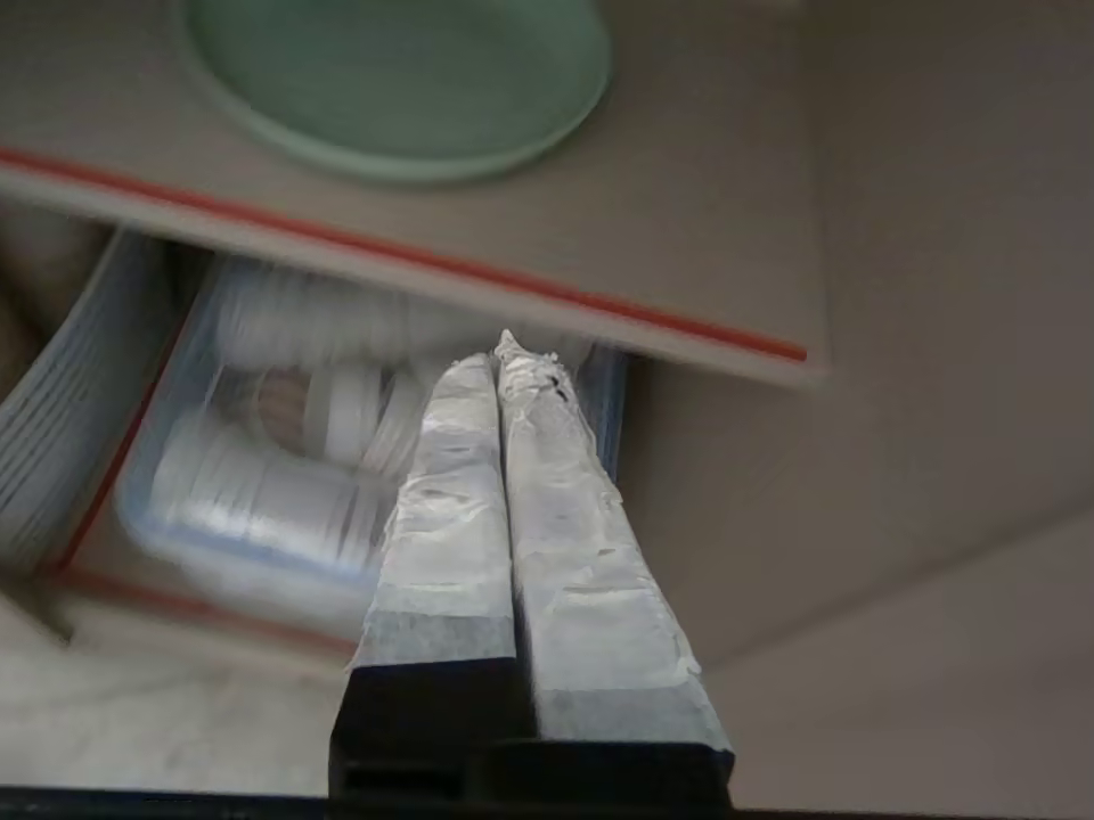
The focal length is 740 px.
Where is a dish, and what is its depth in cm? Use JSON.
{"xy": [396, 81], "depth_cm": 35.1}
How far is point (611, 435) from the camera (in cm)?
50.3
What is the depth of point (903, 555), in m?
0.221
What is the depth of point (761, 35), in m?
0.418
